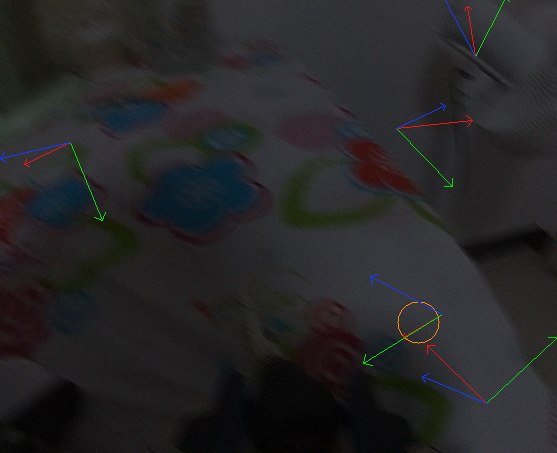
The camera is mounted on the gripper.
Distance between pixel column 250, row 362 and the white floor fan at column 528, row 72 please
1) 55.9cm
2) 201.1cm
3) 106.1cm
1)
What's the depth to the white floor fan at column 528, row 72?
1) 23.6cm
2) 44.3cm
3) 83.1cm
2)
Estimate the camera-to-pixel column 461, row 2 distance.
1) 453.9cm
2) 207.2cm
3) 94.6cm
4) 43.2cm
4)
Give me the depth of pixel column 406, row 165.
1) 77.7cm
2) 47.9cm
1)
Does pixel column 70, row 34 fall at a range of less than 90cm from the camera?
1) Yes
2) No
1)
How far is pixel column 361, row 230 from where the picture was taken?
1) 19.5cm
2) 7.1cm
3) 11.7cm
1)
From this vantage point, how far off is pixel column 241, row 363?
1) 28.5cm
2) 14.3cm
2)
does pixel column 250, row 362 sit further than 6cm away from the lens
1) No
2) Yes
2)
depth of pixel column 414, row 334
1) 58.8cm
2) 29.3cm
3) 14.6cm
3)
